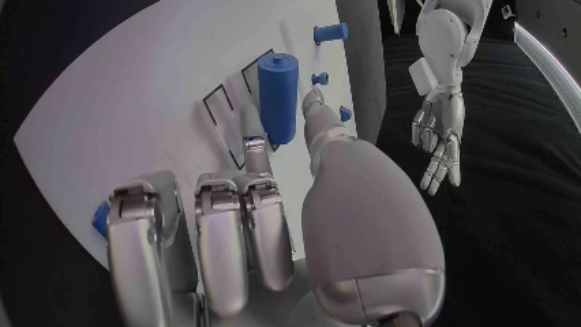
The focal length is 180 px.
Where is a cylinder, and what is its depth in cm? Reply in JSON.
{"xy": [276, 72], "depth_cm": 12.4}
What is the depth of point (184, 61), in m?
0.111
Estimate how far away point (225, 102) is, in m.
0.141
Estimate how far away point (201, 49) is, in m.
0.119
